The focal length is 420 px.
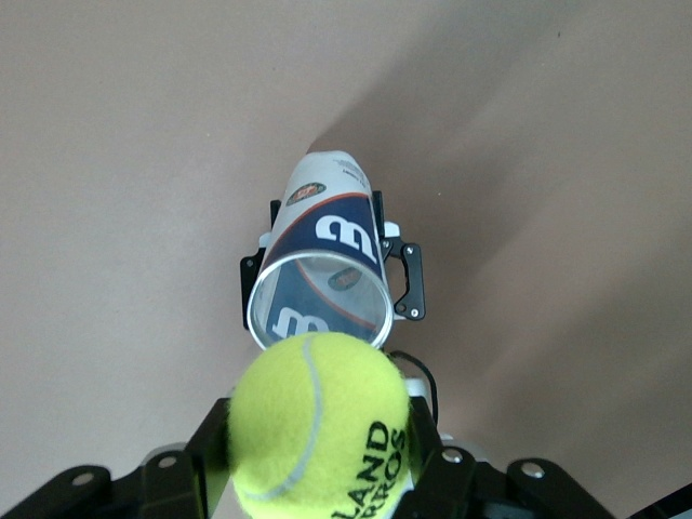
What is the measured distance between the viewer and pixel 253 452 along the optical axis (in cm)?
12.8

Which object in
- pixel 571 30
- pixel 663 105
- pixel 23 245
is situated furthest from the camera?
pixel 23 245

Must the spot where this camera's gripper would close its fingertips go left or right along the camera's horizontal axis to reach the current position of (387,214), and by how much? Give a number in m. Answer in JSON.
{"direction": "right", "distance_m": 0.050}

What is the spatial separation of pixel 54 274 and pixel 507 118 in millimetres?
486

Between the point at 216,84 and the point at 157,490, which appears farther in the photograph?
the point at 216,84

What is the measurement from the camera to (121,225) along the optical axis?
16.51 inches

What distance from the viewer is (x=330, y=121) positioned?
1.221 ft

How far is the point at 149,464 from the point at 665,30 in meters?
0.455

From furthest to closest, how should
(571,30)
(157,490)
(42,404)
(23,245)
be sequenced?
1. (42,404)
2. (23,245)
3. (571,30)
4. (157,490)

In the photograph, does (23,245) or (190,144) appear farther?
(23,245)

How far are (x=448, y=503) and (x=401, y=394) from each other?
0.052m

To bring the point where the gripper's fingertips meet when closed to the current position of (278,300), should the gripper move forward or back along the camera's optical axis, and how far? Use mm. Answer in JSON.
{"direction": "forward", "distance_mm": 87}

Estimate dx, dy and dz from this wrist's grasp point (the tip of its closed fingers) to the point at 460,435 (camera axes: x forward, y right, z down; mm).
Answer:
(420, 167, 184)

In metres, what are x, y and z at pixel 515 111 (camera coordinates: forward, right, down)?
(0.369, 0.148, -0.133)

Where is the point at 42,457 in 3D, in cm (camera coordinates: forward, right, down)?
(59.6, -44.0, 28.3)

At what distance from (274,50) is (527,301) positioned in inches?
14.48

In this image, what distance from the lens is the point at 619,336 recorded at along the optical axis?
50.1 centimetres

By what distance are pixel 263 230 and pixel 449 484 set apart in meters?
0.353

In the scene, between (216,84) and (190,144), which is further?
(190,144)

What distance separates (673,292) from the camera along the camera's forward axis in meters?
0.470

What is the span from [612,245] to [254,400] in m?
0.437

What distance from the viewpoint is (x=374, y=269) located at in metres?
0.216

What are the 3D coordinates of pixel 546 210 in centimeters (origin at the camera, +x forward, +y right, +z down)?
(41.8, 19.9, -5.1)

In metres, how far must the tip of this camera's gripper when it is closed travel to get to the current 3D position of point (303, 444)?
0.042

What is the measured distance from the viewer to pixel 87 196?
0.403m

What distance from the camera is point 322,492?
119 mm

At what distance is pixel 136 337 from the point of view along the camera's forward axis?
49.0 centimetres
